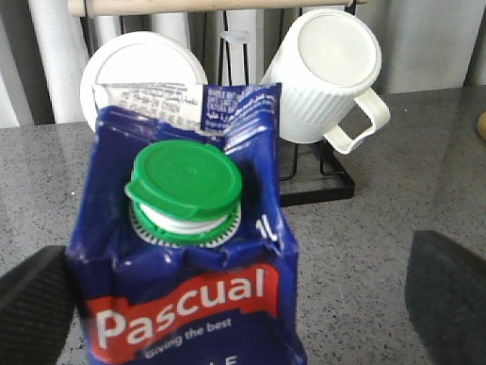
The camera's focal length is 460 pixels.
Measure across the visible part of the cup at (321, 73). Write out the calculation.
Actual size ≈ 12.0 cm
Opposite edges: (312, 10), (332, 147)
Size in pixels = √((332 − 312)² + (147 − 10)²) = 138 px
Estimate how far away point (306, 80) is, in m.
0.334
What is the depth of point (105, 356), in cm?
11.9
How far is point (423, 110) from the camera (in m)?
0.591
